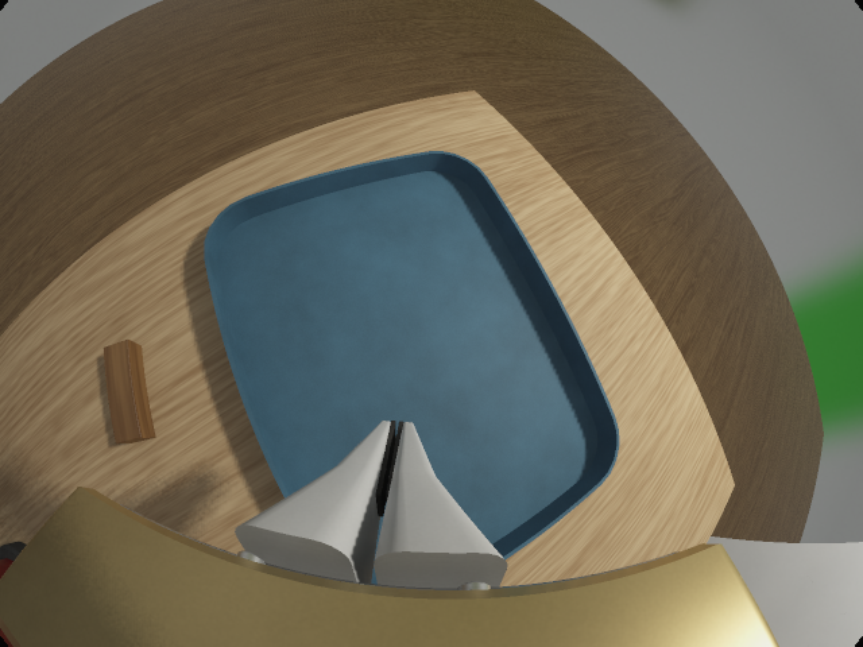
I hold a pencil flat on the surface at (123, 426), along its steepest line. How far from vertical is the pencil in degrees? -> 90°
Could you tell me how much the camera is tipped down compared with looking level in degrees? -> 67°
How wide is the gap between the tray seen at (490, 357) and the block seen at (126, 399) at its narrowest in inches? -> 2.6 inches
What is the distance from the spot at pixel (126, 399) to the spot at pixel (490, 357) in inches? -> 9.0 inches
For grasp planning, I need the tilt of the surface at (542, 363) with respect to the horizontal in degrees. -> 0°
